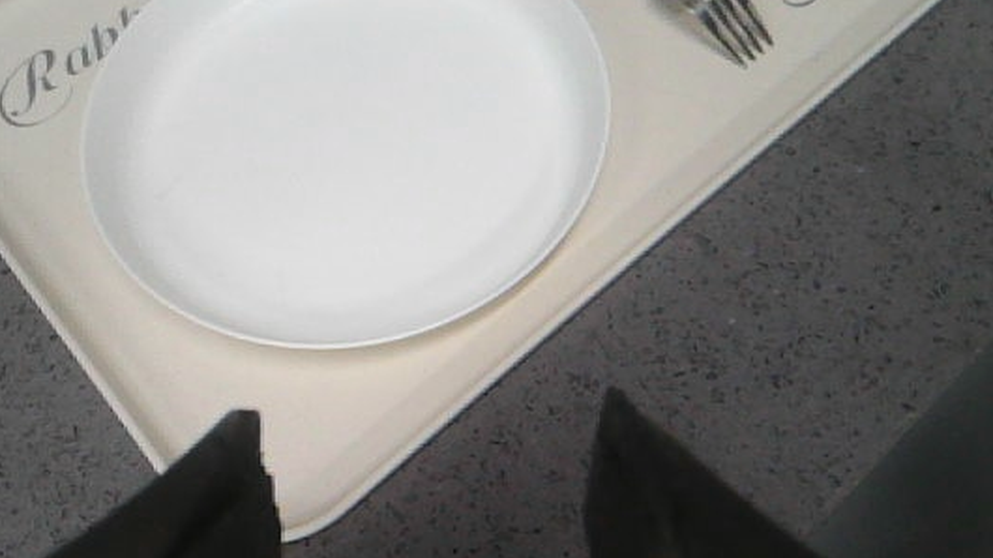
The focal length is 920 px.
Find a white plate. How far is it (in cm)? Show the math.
Position in the image: (349, 124)
Opposite edges: (85, 132), (606, 132)
Span in the image = 606 - 85 = 521 px
Physical span ~ 18.4 cm
Depth = focal length * physical span / span in the image = 920 * 18.4 / 521 = 32.5 cm
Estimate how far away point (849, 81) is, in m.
0.333
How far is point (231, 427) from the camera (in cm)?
10.5
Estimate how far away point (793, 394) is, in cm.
28.1
